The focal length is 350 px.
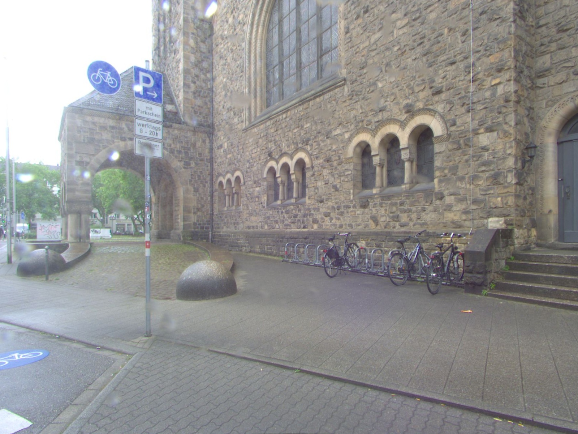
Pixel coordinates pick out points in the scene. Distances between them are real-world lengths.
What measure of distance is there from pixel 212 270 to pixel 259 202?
8968mm

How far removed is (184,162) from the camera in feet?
64.6

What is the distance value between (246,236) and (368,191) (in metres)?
7.44

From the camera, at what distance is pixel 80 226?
1963 cm

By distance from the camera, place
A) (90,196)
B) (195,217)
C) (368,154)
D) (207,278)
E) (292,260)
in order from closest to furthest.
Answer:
(207,278)
(368,154)
(292,260)
(90,196)
(195,217)

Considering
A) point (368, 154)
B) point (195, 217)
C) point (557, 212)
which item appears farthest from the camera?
point (195, 217)

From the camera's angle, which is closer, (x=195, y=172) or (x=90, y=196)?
(x=90, y=196)

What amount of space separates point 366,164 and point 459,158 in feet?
11.2

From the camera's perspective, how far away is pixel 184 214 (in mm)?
19590

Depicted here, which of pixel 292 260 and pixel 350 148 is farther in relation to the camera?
pixel 292 260

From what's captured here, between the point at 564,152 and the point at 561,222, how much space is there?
1464mm

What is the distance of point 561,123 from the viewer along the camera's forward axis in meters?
7.65

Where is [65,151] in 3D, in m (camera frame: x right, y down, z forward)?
(-11.57, -3.25, 18.51)

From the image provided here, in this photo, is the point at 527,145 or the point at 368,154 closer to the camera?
the point at 527,145

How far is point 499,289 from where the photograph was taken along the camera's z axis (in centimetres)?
663

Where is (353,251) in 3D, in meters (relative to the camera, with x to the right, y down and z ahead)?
(1.89, 0.97, 10.27)

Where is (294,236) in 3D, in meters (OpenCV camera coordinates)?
(0.22, 0.71, 13.55)

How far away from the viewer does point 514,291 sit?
6.37 m

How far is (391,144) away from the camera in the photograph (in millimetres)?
10513

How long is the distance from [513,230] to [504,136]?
1.91m

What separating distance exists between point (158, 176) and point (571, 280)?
71.6 ft

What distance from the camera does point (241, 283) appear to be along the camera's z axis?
28.8 feet

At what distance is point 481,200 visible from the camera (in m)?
7.86
